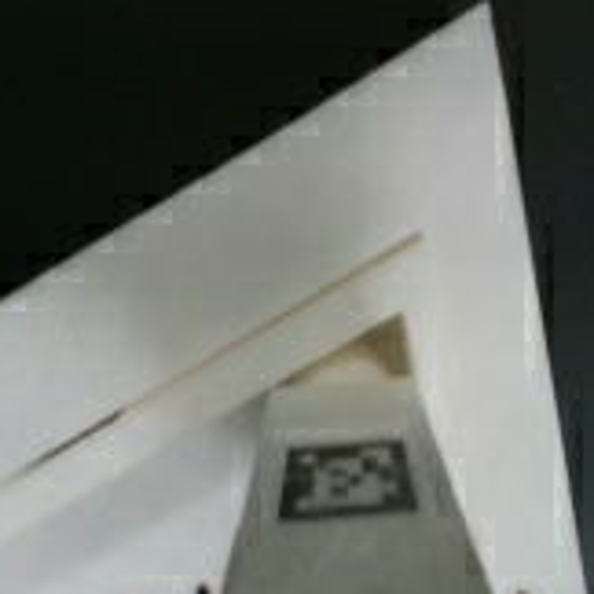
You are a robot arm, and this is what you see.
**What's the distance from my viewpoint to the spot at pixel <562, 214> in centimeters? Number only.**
14.4

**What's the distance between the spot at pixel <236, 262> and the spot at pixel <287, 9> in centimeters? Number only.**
4.4

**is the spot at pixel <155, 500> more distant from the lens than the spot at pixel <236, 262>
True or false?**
true

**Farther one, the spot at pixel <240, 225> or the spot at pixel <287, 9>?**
spot at pixel <287, 9>

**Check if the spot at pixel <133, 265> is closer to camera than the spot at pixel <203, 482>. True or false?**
true

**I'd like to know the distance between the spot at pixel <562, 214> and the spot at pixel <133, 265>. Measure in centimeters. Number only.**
10.3

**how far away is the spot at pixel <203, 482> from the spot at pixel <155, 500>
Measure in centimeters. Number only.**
1.3

